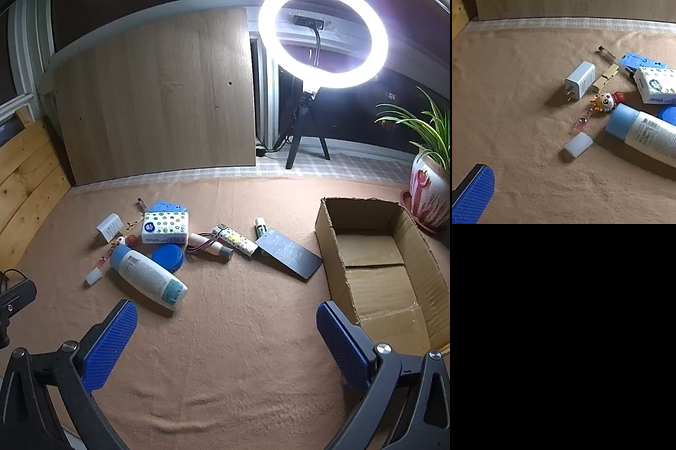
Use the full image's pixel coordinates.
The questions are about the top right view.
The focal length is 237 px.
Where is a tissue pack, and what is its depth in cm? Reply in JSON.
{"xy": [662, 85], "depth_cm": 31.8}
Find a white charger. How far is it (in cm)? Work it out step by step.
Location: (580, 79)
Edge pixels: (566, 95), (595, 65)
Apparent span = sqrt((595 - 566)**2 + (95 - 65)**2) = 42 px
Real span ~ 6.0 cm
Depth = focal length * real span / apparent span = 237 * 6.0 / 42 = 33.9 cm
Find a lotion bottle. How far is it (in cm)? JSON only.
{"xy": [660, 137], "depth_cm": 27.2}
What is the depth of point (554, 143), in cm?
30.0
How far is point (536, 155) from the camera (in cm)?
28.6
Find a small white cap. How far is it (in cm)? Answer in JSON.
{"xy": [578, 144], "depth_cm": 28.7}
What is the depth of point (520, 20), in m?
0.512
